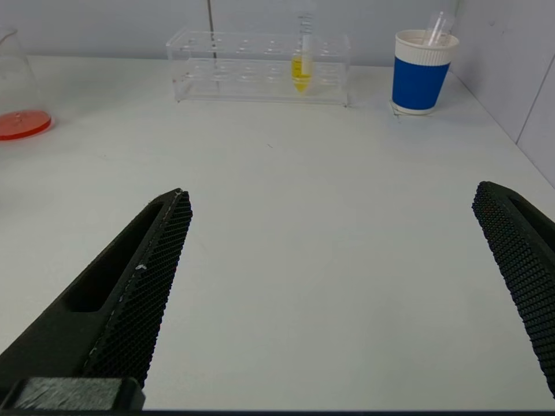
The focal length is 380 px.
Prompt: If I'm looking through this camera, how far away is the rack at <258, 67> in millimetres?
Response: Measured from the camera, the rack at <258, 67> is 626 millimetres away.

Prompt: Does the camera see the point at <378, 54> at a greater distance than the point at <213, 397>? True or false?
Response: True

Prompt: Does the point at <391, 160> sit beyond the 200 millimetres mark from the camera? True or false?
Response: True

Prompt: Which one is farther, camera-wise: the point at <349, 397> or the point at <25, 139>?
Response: Of the point at <349, 397> and the point at <25, 139>, the camera is farther from the point at <25, 139>.

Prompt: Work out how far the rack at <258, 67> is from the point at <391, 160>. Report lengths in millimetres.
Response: The vector from the rack at <258, 67> to the point at <391, 160> has a length of 326 millimetres.

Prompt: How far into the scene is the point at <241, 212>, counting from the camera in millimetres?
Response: From the look of it, the point at <241, 212> is 339 millimetres from the camera.

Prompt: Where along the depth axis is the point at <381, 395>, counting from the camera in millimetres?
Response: The camera is separated from the point at <381, 395> by 208 millimetres.

